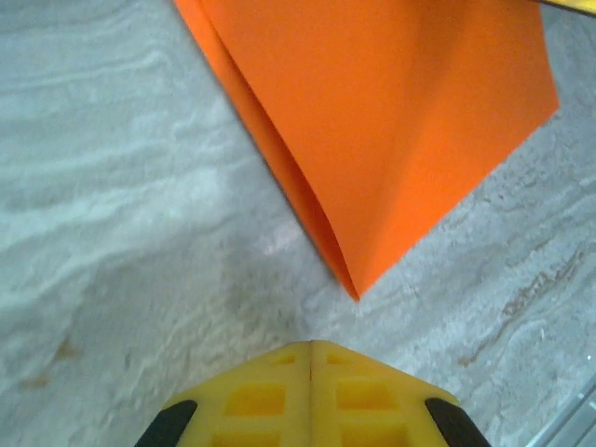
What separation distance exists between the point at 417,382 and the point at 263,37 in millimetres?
73

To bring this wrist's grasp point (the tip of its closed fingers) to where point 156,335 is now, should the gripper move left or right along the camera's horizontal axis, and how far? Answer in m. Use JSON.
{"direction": "left", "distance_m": 0.032}

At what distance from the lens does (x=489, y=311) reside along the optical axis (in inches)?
5.24

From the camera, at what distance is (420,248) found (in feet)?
0.36

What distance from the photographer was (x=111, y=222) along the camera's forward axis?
69 millimetres

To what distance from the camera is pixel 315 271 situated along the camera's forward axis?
9.3cm

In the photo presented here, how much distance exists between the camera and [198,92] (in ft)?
0.23

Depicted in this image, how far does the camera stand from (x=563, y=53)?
0.12 m

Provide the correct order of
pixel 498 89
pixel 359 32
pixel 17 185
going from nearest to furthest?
1. pixel 17 185
2. pixel 359 32
3. pixel 498 89

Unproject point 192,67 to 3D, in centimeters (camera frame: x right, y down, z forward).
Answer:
(-2.1, -3.0, 6.9)

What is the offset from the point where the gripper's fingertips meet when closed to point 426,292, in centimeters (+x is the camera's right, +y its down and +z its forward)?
(3.7, -1.3, 2.2)

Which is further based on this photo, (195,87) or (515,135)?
(515,135)

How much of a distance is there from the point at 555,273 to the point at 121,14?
0.560 ft

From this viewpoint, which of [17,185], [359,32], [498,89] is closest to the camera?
[17,185]

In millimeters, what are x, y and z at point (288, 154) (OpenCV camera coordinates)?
(-3, -15, 81)

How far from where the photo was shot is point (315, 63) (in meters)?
0.08

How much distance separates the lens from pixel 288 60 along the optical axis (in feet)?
0.25

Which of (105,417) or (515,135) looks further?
(515,135)

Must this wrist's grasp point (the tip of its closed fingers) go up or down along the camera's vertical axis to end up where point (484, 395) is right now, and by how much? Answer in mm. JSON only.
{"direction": "down", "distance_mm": 34}

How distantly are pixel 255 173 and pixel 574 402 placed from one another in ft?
0.70

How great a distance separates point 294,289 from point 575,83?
122 mm

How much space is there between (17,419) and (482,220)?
130 mm

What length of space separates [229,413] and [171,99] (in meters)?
0.06

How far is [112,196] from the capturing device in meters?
0.07

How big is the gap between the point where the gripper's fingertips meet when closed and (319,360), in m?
0.02

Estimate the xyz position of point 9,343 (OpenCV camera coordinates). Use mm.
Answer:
(-53, 22, 65)

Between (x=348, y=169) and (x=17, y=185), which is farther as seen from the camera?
(x=348, y=169)
